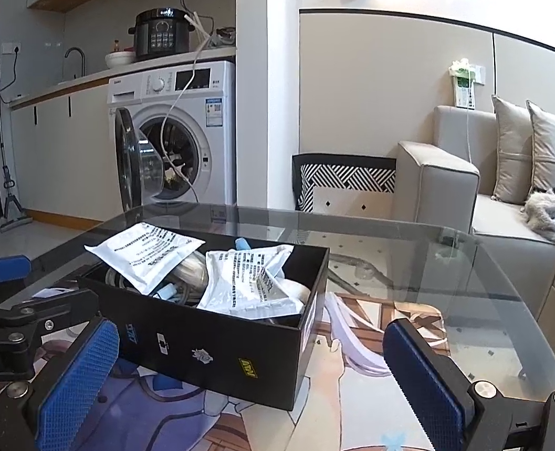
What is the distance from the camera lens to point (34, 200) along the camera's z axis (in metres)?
1.772

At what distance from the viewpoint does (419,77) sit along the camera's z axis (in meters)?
1.376

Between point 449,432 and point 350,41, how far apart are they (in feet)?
5.611

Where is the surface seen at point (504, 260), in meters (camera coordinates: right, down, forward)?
(0.698, 0.102, 0.800)

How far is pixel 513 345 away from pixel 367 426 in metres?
0.187

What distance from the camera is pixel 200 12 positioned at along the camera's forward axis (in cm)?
157.6

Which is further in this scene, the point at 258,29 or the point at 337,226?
the point at 258,29

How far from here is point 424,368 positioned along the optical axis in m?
0.079

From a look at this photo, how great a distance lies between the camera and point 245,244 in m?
0.289

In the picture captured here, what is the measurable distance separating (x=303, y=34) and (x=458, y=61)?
2.652 ft

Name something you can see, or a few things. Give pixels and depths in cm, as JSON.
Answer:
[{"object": "black box", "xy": [215, 352], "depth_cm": 19.3}]

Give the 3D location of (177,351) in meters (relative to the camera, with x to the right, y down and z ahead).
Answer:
(-0.068, 0.088, 0.204)

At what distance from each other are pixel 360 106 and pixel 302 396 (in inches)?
61.07

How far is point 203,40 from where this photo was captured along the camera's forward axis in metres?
1.300

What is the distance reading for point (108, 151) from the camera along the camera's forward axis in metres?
1.460

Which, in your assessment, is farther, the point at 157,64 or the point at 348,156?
the point at 348,156

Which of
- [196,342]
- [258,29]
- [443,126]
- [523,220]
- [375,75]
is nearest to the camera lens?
[196,342]

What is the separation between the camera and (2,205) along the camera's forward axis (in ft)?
5.471
